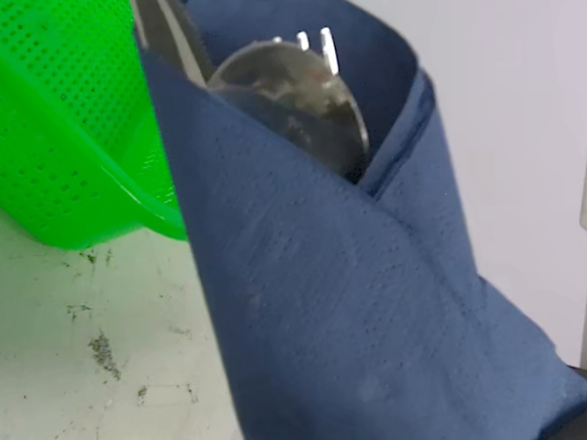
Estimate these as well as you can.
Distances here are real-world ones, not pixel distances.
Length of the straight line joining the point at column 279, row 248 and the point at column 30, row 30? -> 40.2cm
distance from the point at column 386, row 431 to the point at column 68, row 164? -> 24.1cm
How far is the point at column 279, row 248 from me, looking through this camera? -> 11.1cm
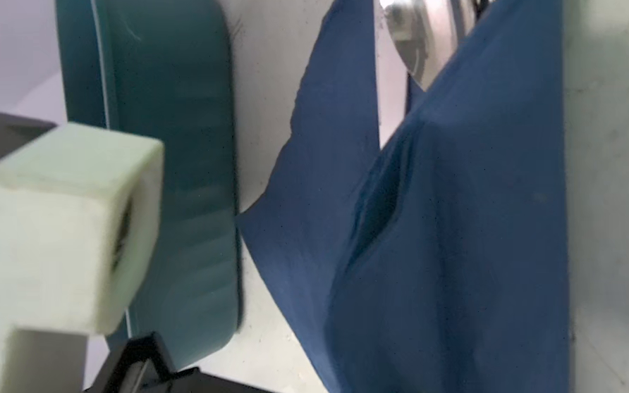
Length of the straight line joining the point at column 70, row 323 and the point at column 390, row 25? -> 10.4cm
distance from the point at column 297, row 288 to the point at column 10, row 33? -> 58.8cm
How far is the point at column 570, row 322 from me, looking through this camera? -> 11.6cm
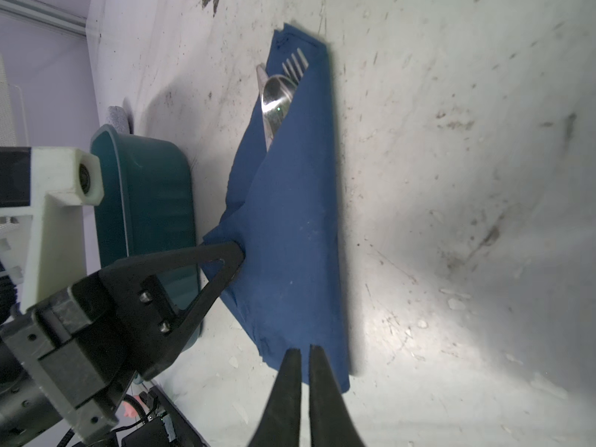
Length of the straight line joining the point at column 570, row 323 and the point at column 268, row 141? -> 16.2cm
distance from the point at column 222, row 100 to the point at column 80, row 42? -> 66.1cm
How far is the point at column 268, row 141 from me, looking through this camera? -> 16.6cm
